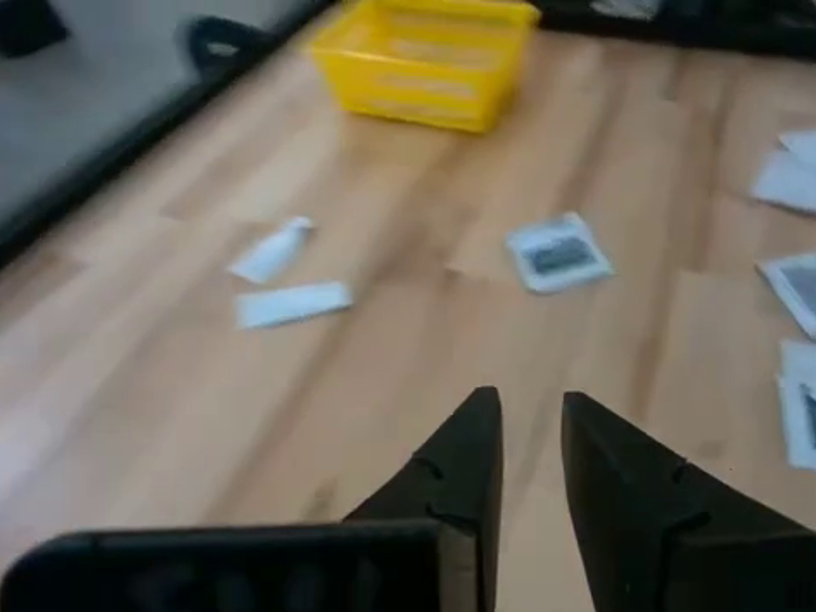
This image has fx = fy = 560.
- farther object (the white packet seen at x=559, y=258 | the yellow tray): The yellow tray.
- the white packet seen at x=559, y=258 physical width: 5.1 cm.
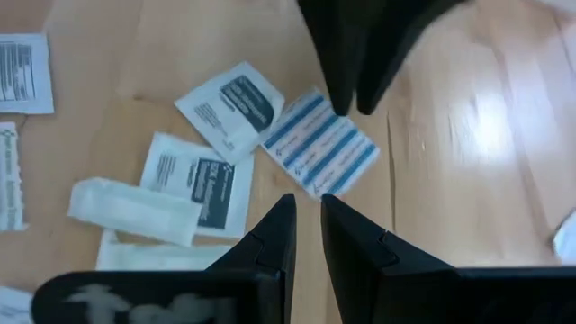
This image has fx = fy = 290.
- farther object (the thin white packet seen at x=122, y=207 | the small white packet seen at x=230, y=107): The small white packet.
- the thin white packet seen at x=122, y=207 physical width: 2.2 cm.
